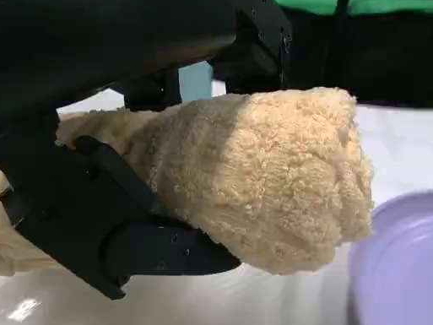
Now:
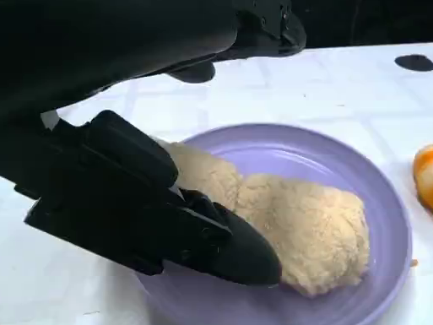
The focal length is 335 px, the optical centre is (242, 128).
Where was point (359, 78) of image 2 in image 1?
out of view
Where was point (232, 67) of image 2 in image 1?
[420, 119]
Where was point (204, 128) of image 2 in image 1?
[405, 184]
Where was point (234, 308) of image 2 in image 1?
out of view
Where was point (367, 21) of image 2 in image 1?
out of view
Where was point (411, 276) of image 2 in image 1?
out of view
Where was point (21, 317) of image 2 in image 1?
out of view
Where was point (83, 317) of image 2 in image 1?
out of view
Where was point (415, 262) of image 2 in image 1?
out of view
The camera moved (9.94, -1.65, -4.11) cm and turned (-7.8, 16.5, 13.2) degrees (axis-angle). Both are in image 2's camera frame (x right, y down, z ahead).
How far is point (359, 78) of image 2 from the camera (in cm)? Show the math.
Match in image 1: out of view, so can't triangulate
Estimated depth ≈ 46.4 cm
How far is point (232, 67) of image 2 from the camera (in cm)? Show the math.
Match in image 1: (420, 119)
Lens distortion: small
Corrected for the turn = (420, 119) rotated by (7.8, -16.5, -13.2) degrees = (302, 49)
Parallax in x = 302 - 232 = 70 px
Pixels from centre = 302 - 242 = 60 px
Depth = (focal length × move right - pixels from centre × move ahead) / parallax = (335 × 9.94 - 60 × (-4.11)) / 70 = (3329.9 - (-246.6)) / 70 = 3576.5 / 70 = 51.1 cm
